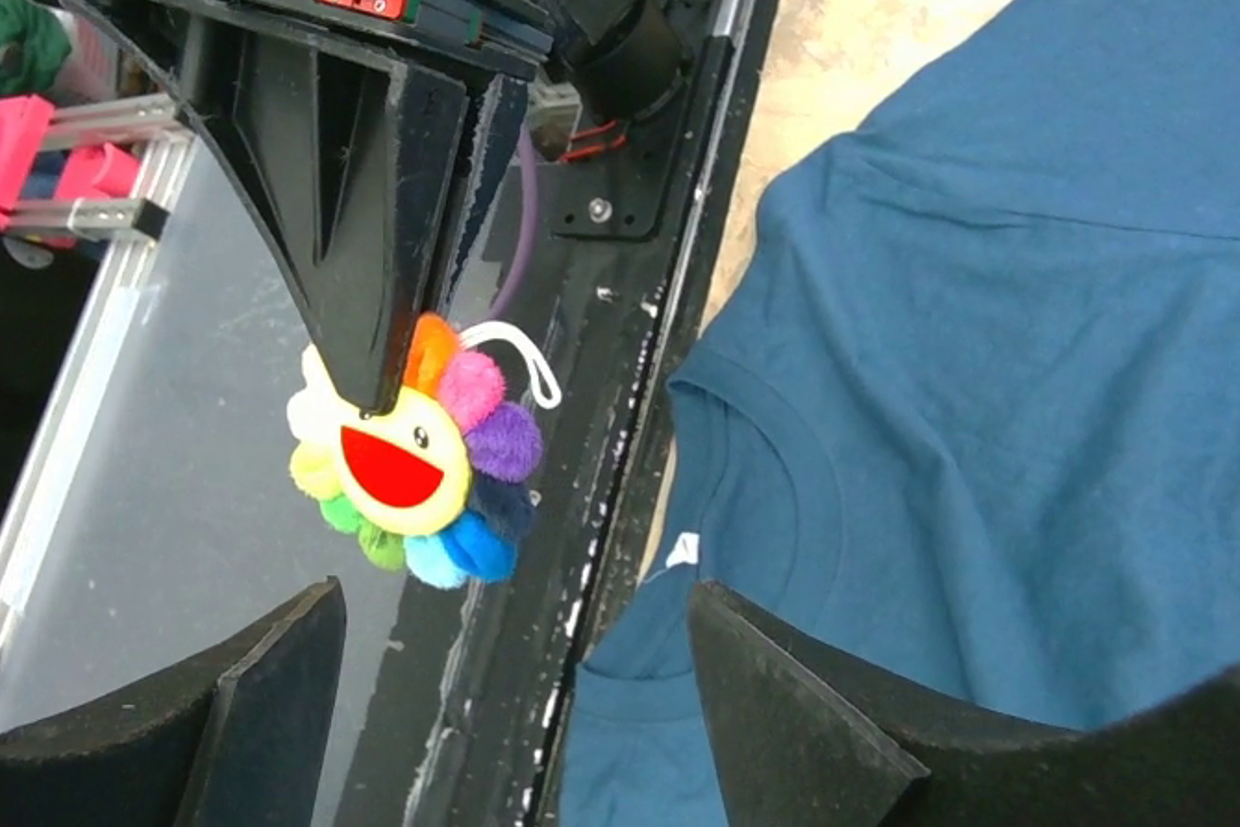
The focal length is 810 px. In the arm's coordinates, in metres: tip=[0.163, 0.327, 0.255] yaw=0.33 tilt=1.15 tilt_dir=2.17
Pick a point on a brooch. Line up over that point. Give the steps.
Brooch: pixel (419, 461)
Spot straight below the gripper: (812, 639)
Offset right in the picture ≈ -0.038 m
Offset up in the picture ≈ 0.034 m
Picture right, in the arm's axes = (cos(yaw), sin(yaw)) = (cos(0.33), sin(0.33)) = (0.946, 0.324)
Picture up, in the arm's axes = (-sin(yaw), cos(yaw)) = (-0.324, 0.946)
Move = offset right × picture right + offset up × picture up = -0.038 × (0.946, 0.324) + 0.034 × (-0.324, 0.946) = (-0.047, 0.020) m
Goal = tip + move = (0.163, 0.327) + (-0.047, 0.020) = (0.116, 0.347) m
Distance to move = √((-0.047)² + 0.020²) = 0.051 m
Lined up before moving (within 0.02 m)? 0.051 ≥ 0.02, so no
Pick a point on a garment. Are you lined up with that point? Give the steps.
Garment: pixel (1026, 402)
Spot straight below the gripper: (812, 639)
Offset right in the picture ≈ 0.098 m
Offset up in the picture ≈ 0.090 m
Picture right, in the arm's axes = (cos(yaw), sin(yaw)) = (cos(0.33), sin(0.33)) = (0.946, 0.324)
Picture up, in the arm's axes = (-sin(yaw), cos(yaw)) = (-0.324, 0.946)
Move = offset right × picture right + offset up × picture up = 0.098 × (0.946, 0.324) + 0.090 × (-0.324, 0.946) = (0.064, 0.117) m
Goal = tip + move = (0.163, 0.327) + (0.064, 0.117) = (0.227, 0.444) m
Distance to move = √(0.064² + 0.117²) = 0.133 m
Lined up (within 0.02 m)? 0.133 ≥ 0.02, so no
